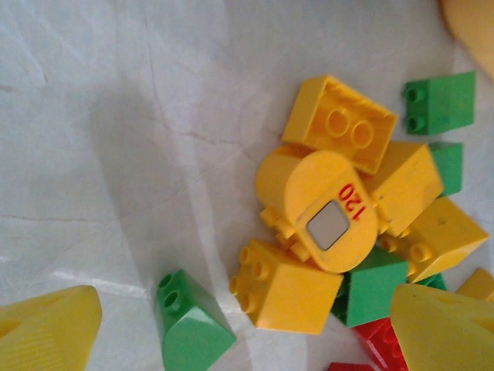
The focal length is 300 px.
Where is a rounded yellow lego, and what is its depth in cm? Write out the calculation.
Location: (319, 212)
Endpoints: (283, 146), (348, 269)
Size in the image = sqrt((348 - 283)^2 + (269 - 146)^2) = 139 px
True size: about 6.7 cm
Distance from the camera = focal length * true size / size in the image = 300 * 6.7 / 139 = 14.5 cm
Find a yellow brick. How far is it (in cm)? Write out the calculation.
Location: (283, 293)
Endpoints: (237, 274), (328, 310)
Size in the image = sqrt((328 - 237)^2 + (310 - 274)^2) = 98 px
True size: about 4.8 cm
Distance from the camera = focal length * true size / size in the image = 300 * 4.8 / 98 = 14.7 cm
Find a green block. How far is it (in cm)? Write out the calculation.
Location: (440, 102)
Endpoints: (406, 110), (474, 99)
Size in the image = sqrt((474 - 406)^2 + (110 - 99)^2) = 69 px
True size: about 4.2 cm
Distance from the camera = focal length * true size / size in the image = 300 * 4.2 / 69 = 18.3 cm
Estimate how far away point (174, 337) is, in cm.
11.9
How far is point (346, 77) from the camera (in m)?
0.162
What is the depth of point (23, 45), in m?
0.109
